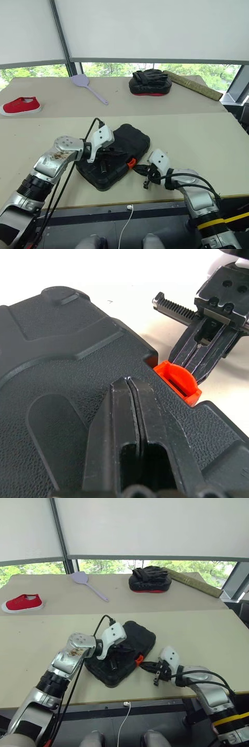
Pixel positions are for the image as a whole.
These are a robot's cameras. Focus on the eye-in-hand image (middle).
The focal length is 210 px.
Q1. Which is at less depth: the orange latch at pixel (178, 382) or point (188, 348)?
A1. the orange latch at pixel (178, 382)

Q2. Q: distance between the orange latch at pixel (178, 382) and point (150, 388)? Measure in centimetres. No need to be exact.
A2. 4 cm

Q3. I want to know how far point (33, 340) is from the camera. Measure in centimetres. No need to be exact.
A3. 12 cm

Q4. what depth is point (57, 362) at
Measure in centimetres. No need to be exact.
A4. 12 cm

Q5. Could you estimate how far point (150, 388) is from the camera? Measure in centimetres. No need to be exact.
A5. 8 cm

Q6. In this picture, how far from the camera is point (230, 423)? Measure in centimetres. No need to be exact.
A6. 10 cm

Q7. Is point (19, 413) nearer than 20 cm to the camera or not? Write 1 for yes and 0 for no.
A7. 1

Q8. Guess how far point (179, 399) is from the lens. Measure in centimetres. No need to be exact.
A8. 11 cm

